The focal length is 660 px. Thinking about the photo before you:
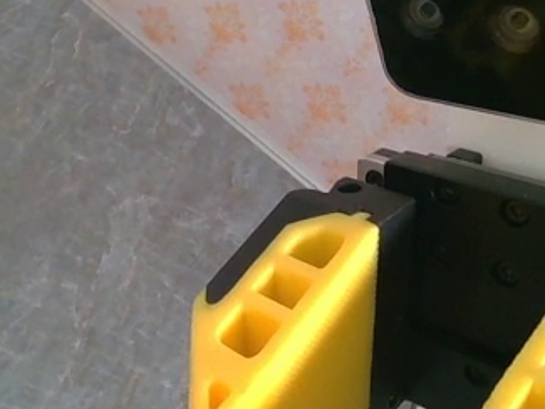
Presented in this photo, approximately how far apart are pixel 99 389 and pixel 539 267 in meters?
0.386

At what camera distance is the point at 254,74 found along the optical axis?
76.1 cm

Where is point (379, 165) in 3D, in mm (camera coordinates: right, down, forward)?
(27, -10, 167)

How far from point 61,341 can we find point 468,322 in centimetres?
37.7

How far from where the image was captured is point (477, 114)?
0.516 ft

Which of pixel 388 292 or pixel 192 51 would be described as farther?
pixel 192 51

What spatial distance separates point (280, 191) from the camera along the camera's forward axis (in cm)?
67.4

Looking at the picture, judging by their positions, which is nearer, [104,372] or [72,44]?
[104,372]

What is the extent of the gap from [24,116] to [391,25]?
502mm

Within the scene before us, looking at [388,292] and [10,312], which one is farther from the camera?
[10,312]

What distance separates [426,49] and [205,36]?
0.659 meters

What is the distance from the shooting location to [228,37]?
0.751m

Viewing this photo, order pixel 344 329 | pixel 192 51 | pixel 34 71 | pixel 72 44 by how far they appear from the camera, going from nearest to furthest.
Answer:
pixel 344 329 < pixel 34 71 < pixel 72 44 < pixel 192 51

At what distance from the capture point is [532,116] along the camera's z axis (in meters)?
0.130

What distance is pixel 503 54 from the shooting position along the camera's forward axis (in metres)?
0.124

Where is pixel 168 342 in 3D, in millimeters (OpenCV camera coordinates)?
(-81, 108, 511)

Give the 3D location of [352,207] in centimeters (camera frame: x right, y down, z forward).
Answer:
(1.8, 0.1, 15.0)

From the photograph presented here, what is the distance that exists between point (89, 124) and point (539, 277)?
1.716 feet

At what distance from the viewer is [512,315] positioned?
15.0 cm

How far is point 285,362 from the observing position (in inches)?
4.82

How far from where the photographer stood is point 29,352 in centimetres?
45.3

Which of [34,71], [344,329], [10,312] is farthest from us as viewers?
[34,71]

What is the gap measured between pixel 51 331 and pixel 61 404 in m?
0.055
